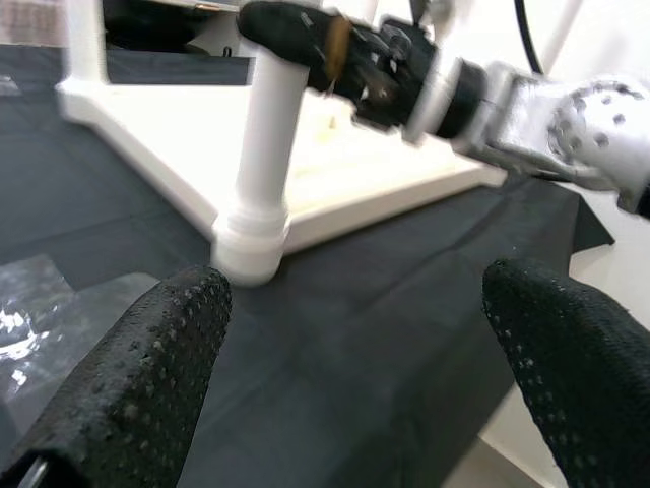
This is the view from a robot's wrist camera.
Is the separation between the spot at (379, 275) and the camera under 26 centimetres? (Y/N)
N.
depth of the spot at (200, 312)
Roughly 8.2 centimetres.
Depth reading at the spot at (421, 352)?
Roughly 28.6 centimetres.
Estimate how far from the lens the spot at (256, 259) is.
Roughly 29.7 centimetres.
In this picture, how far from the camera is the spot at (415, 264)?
Roughly 38.5 centimetres.
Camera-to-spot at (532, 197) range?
Roughly 65.1 centimetres.
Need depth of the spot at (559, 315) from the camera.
Roughly 7.7 centimetres.
